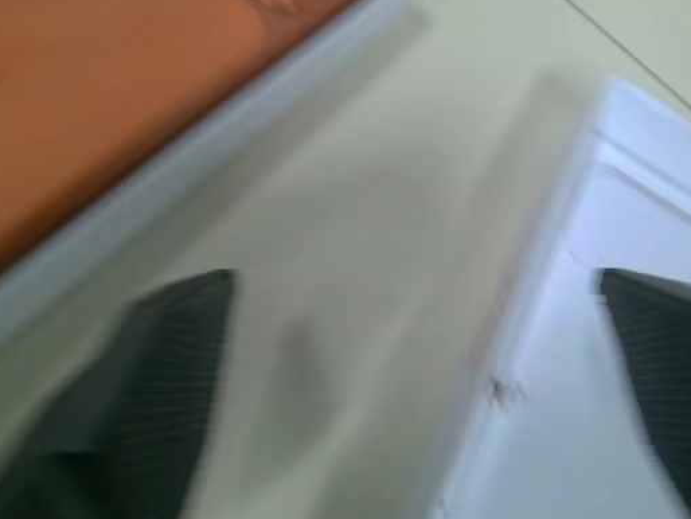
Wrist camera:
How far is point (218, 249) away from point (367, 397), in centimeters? About 5.2 centimeters, straight-line.
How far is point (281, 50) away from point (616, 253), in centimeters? About 11.9 centimeters, straight-line.
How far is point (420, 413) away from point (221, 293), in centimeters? About 6.3 centimeters, straight-line.
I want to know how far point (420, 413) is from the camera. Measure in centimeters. Depth: 13.1 centimeters.
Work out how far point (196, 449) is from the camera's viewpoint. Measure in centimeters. It's 7.9 centimeters away.
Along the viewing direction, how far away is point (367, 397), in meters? Somewhere near 0.131 meters.
